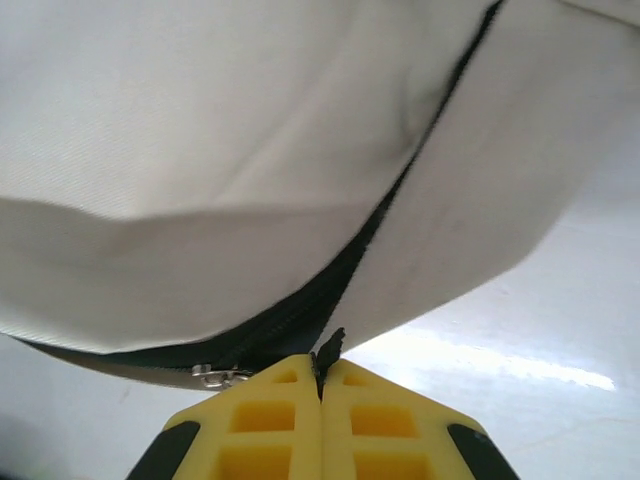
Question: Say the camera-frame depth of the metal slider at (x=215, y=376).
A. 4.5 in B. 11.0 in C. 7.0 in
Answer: C

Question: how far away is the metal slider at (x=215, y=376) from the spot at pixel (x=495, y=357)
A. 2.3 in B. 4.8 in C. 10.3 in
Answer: B

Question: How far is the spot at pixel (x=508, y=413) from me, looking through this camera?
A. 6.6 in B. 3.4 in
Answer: A

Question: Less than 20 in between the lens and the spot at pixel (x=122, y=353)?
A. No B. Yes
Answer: B

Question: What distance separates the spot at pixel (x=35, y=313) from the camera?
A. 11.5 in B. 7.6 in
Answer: B

